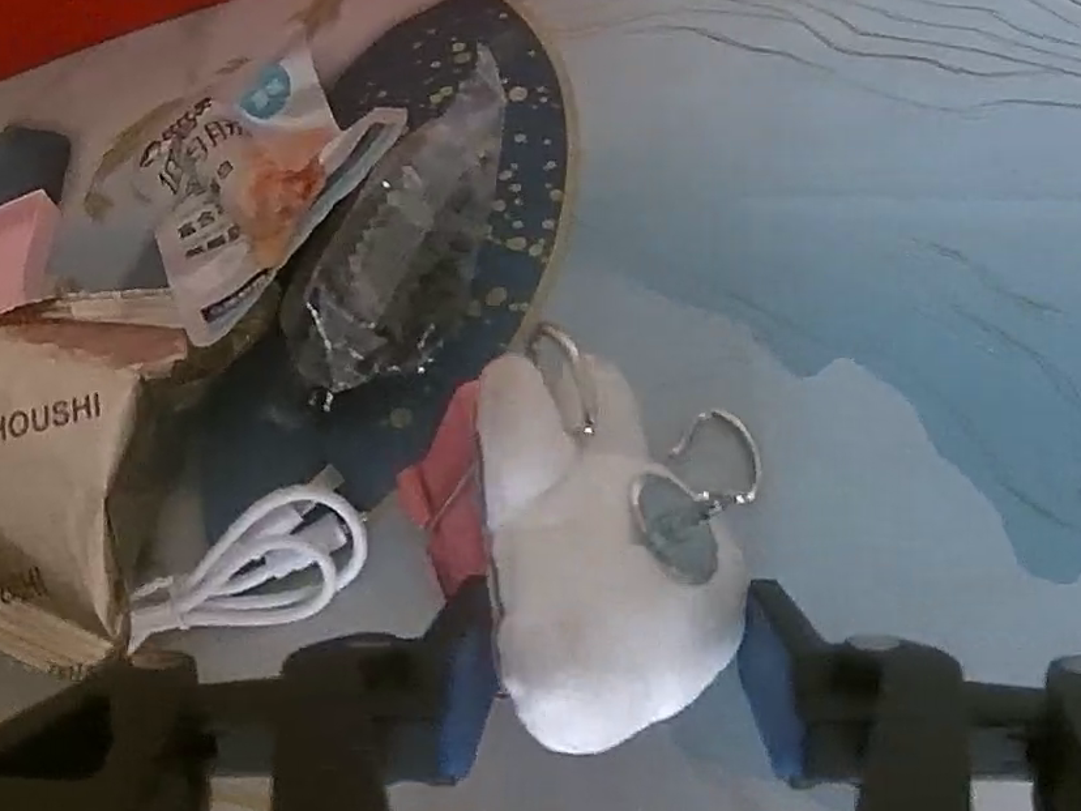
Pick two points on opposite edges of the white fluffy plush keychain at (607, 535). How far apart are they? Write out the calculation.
True span ≈ 3.2 cm
Edges: (489, 547), (723, 524)
Apparent span = √((723 − 489)² + (547 − 524)²) = 235 px
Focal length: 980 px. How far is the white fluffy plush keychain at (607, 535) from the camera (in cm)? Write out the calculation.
Distance from the camera = focal length × true span ÷ apparent span = 980 × 3.2 ÷ 235 = 13.3 cm
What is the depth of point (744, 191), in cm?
22.5
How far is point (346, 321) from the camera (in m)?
0.184
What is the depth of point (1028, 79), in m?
0.229
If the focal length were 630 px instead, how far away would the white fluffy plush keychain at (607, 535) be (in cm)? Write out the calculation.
Distance from the camera = focal length × true span ÷ apparent span = 630 × 3.2 ÷ 235 = 8.6 cm
